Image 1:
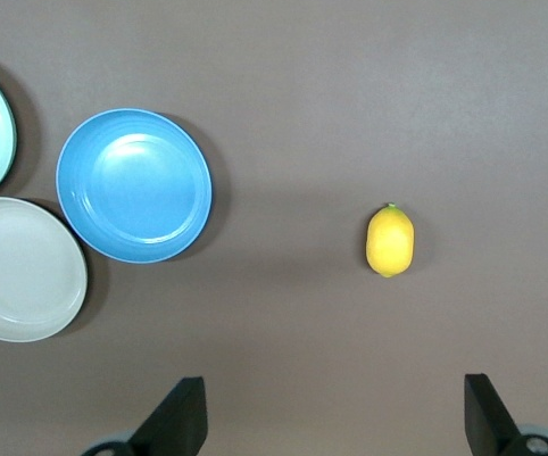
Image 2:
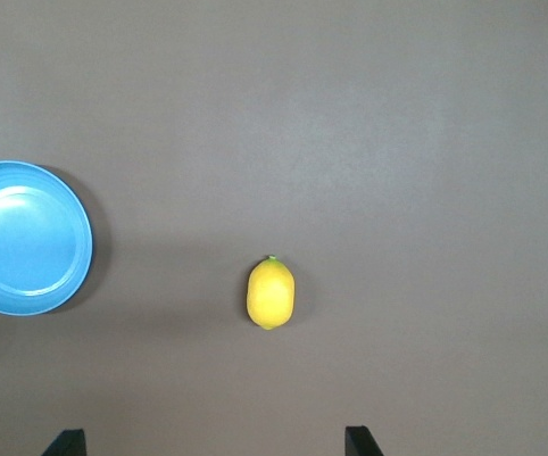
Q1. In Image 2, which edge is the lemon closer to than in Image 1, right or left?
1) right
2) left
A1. 2

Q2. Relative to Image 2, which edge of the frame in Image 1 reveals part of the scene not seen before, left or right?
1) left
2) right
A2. 1

